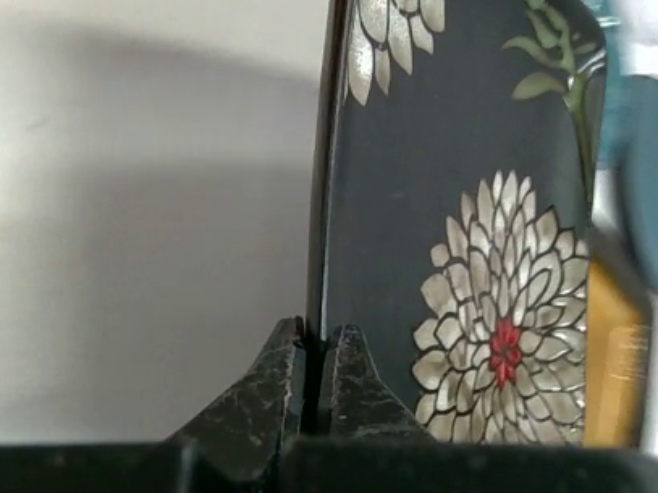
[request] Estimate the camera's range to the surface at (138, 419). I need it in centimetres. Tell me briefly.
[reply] The depth is 23.2 cm.
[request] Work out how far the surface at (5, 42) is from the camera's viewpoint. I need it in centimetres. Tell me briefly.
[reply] I'd estimate 21.5 cm.
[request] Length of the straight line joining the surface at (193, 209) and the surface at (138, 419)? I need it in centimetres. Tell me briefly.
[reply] Around 8.3 cm, point to point.
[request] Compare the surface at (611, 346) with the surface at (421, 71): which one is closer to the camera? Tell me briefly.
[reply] Going with the surface at (421, 71).
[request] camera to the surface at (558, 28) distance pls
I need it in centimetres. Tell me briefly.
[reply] That's 24.1 cm.
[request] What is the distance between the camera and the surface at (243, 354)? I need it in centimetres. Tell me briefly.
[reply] 26.5 cm.
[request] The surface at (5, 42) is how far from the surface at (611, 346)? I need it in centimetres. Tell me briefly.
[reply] That's roughly 42.0 cm.
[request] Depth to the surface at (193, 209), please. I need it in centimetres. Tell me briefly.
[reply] About 25.6 cm from the camera.
